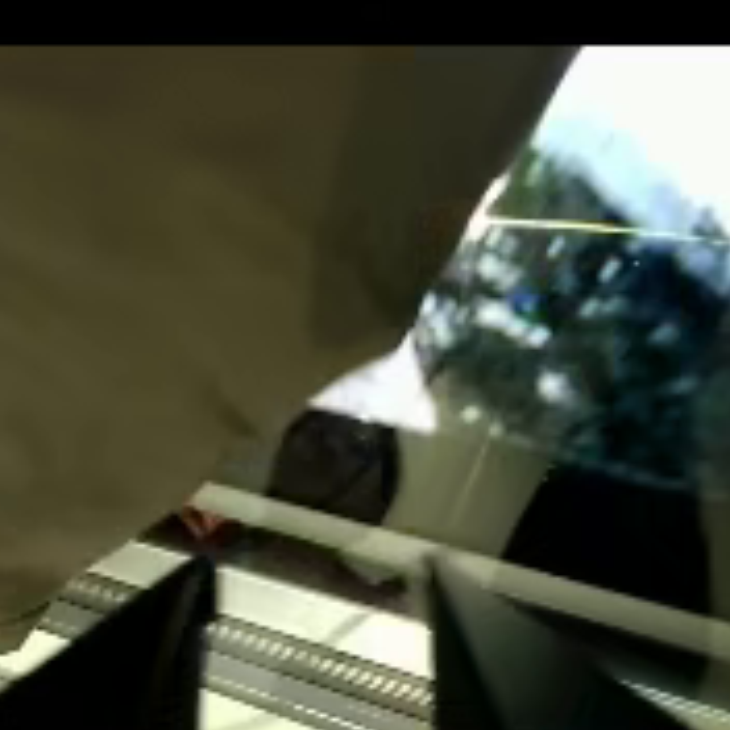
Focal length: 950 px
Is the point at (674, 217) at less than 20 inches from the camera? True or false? True
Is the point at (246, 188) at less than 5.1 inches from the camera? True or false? False
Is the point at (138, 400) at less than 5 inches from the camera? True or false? False
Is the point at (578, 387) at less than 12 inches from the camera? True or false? True
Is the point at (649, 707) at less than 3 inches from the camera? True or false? False
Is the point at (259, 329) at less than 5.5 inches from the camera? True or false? False
